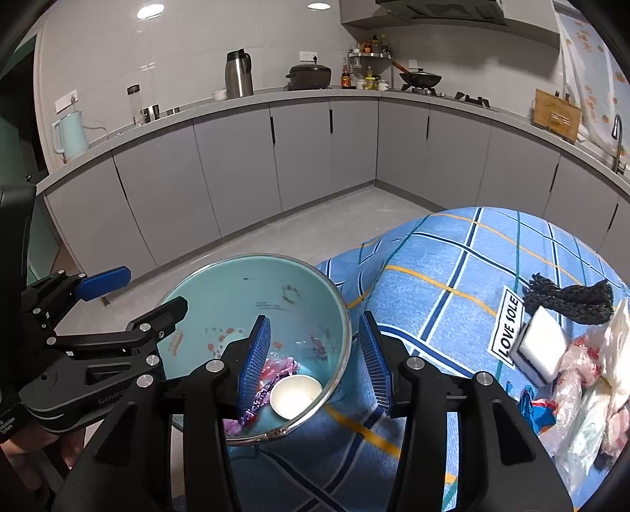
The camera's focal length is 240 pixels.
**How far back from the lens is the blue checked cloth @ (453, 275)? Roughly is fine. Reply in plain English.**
The depth is 23 centimetres.

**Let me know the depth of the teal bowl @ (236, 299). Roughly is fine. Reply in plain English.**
33 centimetres, roughly.

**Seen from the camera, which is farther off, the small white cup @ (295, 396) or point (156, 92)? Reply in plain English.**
Point (156, 92).

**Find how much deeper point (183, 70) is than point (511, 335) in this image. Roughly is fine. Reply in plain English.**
Something like 87 centimetres.

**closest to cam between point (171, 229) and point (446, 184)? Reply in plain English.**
Point (171, 229) is closest.

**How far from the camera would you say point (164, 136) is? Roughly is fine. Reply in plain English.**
It's roughly 81 centimetres from the lens.

